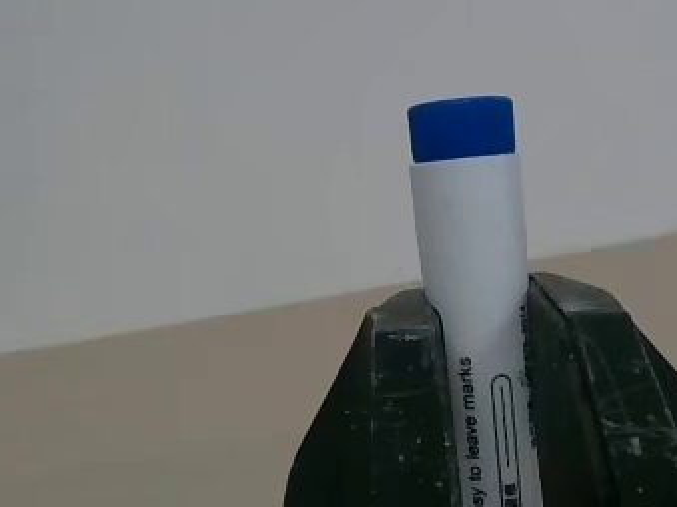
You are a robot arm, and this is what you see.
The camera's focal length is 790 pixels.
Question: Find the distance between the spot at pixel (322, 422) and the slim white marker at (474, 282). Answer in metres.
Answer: 0.028 m

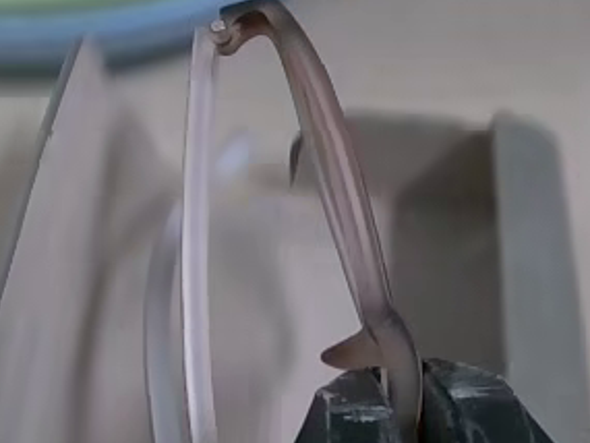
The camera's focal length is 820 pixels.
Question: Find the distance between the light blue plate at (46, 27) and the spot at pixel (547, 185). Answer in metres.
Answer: 0.118 m

